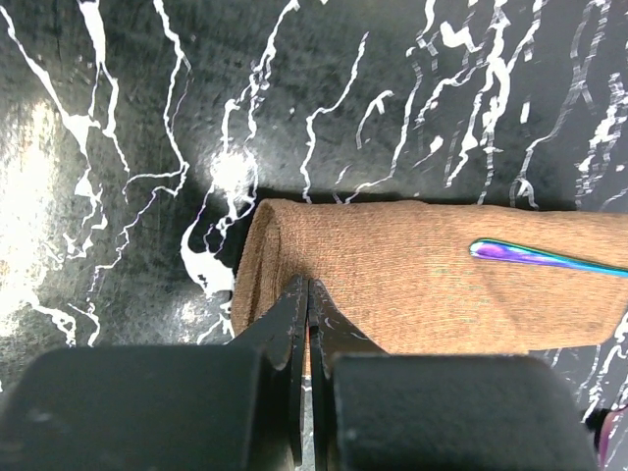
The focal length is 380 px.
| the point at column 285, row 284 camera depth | 14.7 cm |
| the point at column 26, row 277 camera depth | 13.3 cm |
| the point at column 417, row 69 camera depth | 16.9 cm |
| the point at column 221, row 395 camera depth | 3.1 cm |
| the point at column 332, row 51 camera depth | 15.2 cm |
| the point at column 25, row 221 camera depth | 12.8 cm |
